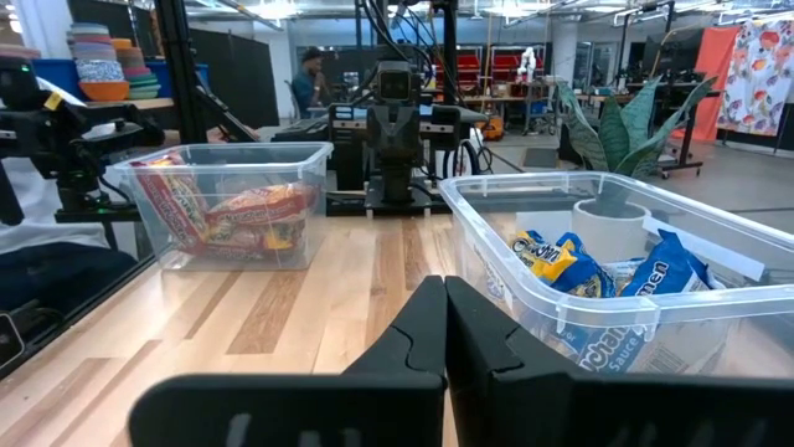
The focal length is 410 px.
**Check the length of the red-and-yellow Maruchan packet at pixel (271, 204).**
12.8 centimeters

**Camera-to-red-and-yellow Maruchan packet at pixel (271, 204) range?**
50.8 centimeters

